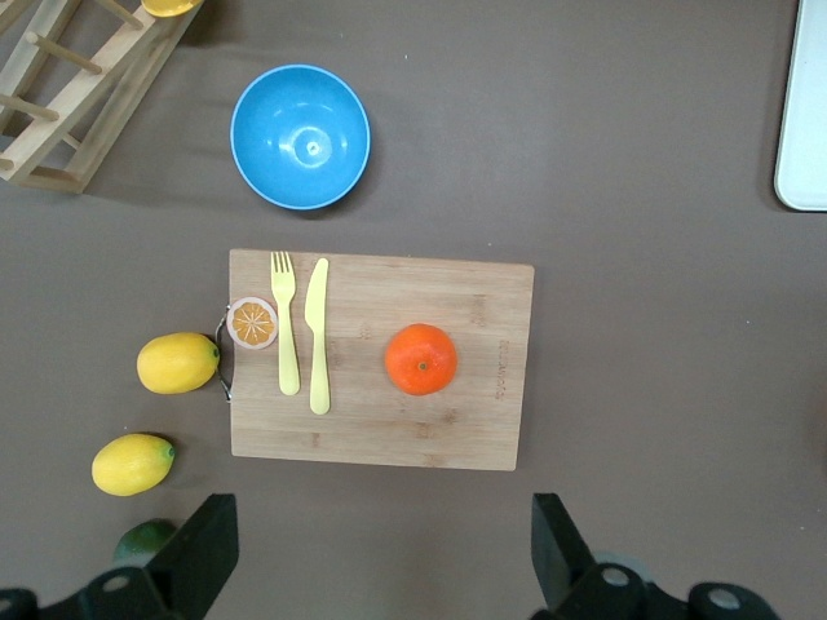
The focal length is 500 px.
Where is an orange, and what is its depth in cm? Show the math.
Position in the image: (421, 358)
Edge pixels: (388, 376), (452, 343)
Size in the image = √((452 − 388)² + (376 − 343)²) = 72 px
True size ≈ 7.3 cm
Distance = focal length × true size ÷ size in the image = 500 × 7.3 ÷ 72 = 50.7 cm
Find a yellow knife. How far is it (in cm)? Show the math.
Position in the image: (318, 335)
Edge pixels: (316, 261), (318, 414)
Size in the image = √((318 − 316)² + (414 − 261)²) = 153 px
True size ≈ 17.0 cm
Distance = focal length × true size ÷ size in the image = 500 × 17.0 ÷ 153 = 55.6 cm
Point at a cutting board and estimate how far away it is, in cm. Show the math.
Position in the image: (381, 358)
Edge pixels: (232, 353), (523, 368)
Size in the image = √((523 − 232)² + (368 − 353)²) = 291 px
True size ≈ 32.3 cm
Distance = focal length × true size ÷ size in the image = 500 × 32.3 ÷ 291 = 55.5 cm
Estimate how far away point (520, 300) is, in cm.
54.5
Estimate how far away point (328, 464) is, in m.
0.587
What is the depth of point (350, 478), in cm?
59.1
